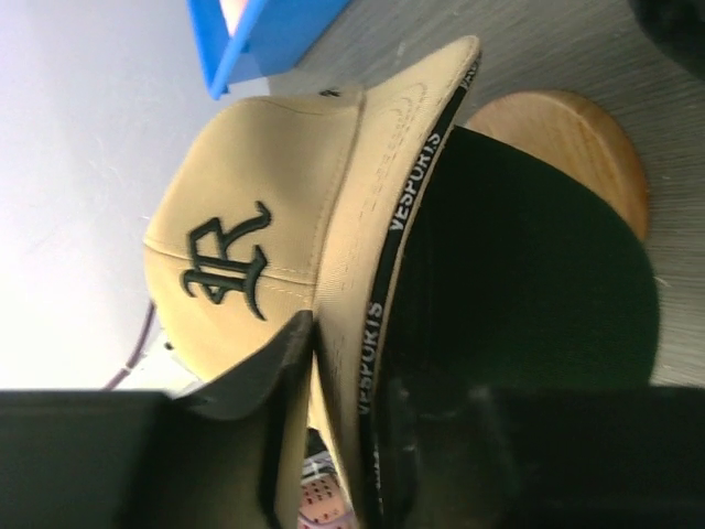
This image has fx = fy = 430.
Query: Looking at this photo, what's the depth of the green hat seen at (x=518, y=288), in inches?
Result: Around 5.7 inches.
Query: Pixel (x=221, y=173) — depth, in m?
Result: I'd estimate 0.157 meters.
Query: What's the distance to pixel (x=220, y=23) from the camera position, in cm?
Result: Looks like 62.1 centimeters.
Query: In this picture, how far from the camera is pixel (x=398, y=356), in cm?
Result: 10.3 centimeters from the camera.
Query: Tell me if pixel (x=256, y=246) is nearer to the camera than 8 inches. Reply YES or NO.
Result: YES.
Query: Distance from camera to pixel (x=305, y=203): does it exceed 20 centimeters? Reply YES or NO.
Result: NO.
